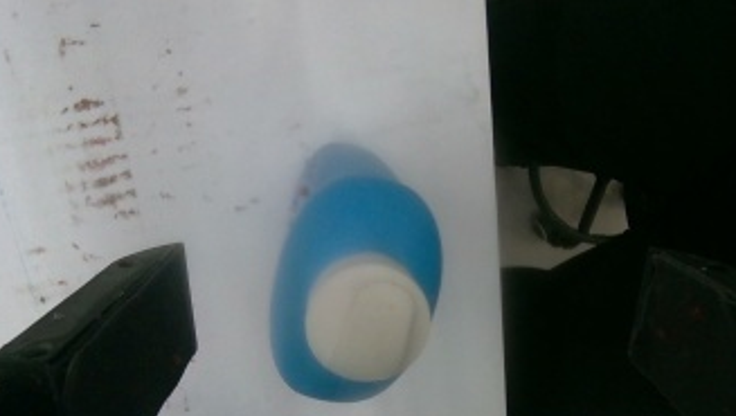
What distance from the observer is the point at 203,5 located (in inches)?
12.25

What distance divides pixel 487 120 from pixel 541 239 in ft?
2.023

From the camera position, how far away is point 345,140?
12.88 inches

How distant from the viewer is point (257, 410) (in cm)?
33.4

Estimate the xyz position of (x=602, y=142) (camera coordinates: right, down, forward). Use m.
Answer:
(0.226, -0.063, 0.477)

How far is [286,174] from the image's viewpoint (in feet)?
1.056

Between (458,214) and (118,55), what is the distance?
0.796 feet

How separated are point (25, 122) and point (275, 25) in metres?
0.162

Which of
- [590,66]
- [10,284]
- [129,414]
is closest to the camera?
[129,414]

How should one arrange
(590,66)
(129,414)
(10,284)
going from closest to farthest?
(129,414), (10,284), (590,66)

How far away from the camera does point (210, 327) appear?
325mm

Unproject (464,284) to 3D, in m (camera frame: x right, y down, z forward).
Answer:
(0.070, 0.055, 0.351)

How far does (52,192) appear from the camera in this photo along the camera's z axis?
29.9 centimetres

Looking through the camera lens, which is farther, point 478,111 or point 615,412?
point 615,412

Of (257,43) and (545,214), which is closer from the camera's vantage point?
(257,43)

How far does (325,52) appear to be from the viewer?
0.326m

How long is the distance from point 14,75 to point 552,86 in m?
0.423

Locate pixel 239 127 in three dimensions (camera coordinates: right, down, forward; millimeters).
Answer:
(-82, -52, 315)

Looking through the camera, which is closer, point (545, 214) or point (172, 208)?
point (172, 208)

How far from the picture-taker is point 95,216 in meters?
0.305

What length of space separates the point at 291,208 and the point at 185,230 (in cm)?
7.0

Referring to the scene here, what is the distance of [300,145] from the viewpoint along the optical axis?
322 mm

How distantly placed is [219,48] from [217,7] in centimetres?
2.6
